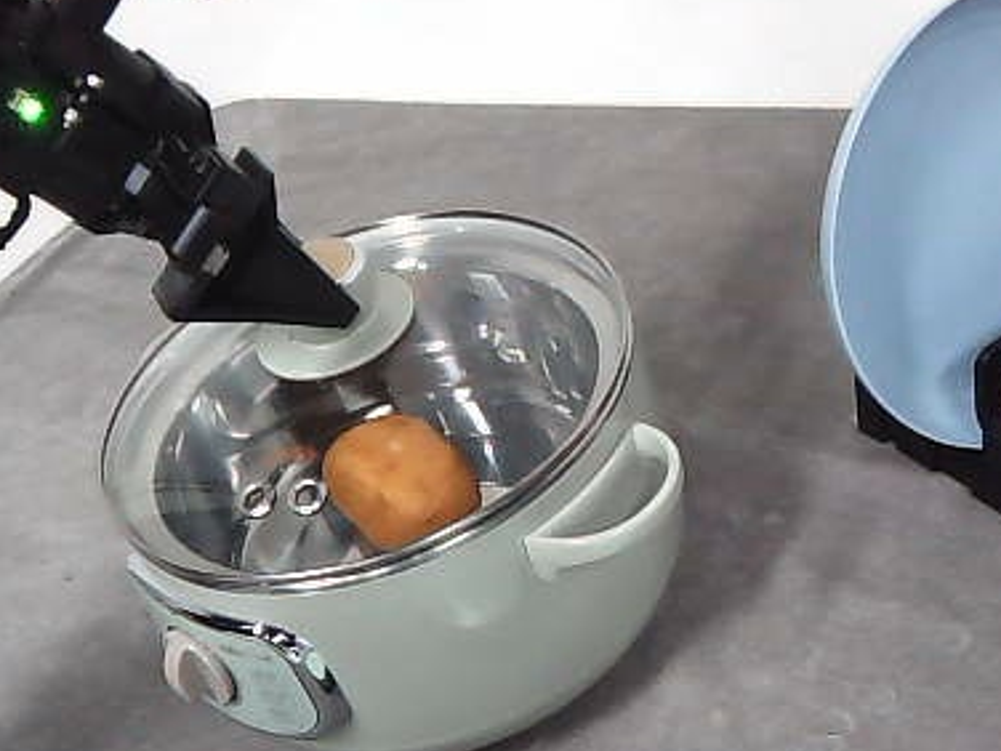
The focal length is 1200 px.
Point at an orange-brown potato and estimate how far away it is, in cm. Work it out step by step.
Pixel: (400, 478)
Opposite edges: (338, 507), (457, 447)
Apparent size = sqrt((457 - 338)**2 + (507 - 447)**2) = 133 px
Actual size ~ 6.2 cm
Distance from the camera = focal length * actual size / apparent size = 1200 * 6.2 / 133 = 55.9 cm
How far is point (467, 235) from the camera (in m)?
0.564
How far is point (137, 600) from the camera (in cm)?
67.6
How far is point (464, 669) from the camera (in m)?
0.473
